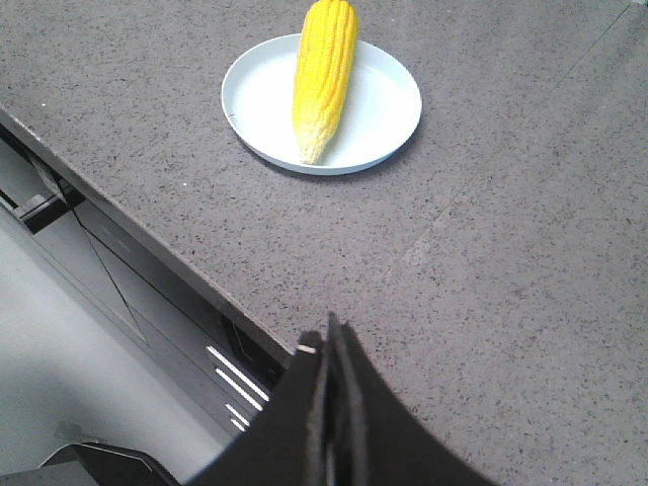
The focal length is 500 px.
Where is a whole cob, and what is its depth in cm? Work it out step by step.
Position in the image: (324, 77)
Edges: (293, 77), (348, 86)
Span in the image = √((348 − 293)² + (86 − 77)²) = 56 px
True span ≈ 4.9 cm
Distance from the camera = focal length × true span / span in the image = 500 × 4.9 / 56 = 43.8 cm
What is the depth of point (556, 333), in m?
0.361
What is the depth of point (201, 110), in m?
0.466
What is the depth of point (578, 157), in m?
0.466
